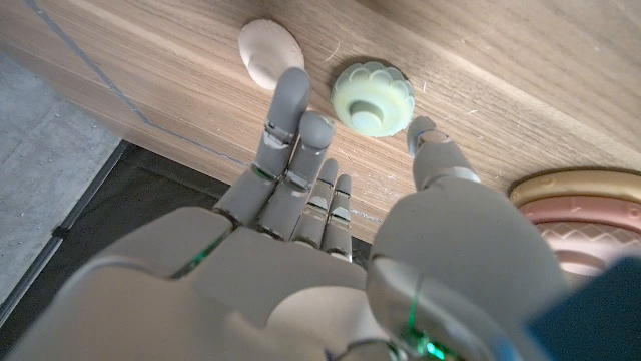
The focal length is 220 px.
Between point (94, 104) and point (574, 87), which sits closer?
point (574, 87)

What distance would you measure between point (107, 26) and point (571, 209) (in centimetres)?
43.7

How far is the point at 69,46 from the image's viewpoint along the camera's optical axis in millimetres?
285

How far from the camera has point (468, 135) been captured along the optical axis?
18.4 centimetres

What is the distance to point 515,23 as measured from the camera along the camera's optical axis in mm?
111

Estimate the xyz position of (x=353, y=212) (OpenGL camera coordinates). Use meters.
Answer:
(0.062, -0.047, -0.480)

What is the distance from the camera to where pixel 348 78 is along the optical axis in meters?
0.157

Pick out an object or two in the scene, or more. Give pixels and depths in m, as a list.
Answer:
- pale green knob [373, 98]: 0.160 m

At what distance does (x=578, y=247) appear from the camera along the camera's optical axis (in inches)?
6.59

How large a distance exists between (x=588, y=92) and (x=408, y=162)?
0.136 metres

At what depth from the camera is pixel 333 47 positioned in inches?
6.17

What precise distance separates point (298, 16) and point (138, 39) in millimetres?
190

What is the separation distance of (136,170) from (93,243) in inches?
7.94

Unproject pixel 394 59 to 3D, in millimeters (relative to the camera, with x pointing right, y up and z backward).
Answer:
(47, 79, -149)

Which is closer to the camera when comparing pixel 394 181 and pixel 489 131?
pixel 489 131

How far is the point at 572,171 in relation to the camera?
174mm

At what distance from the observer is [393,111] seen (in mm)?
164
